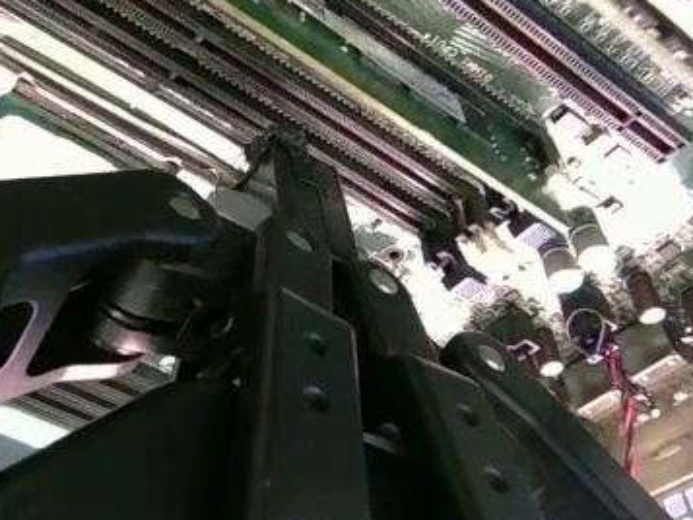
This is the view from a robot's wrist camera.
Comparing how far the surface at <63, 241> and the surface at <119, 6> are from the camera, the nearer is the surface at <63, 241>.
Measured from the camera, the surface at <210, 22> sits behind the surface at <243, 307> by 0.047 m.
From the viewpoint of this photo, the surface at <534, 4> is 0.153 m away.
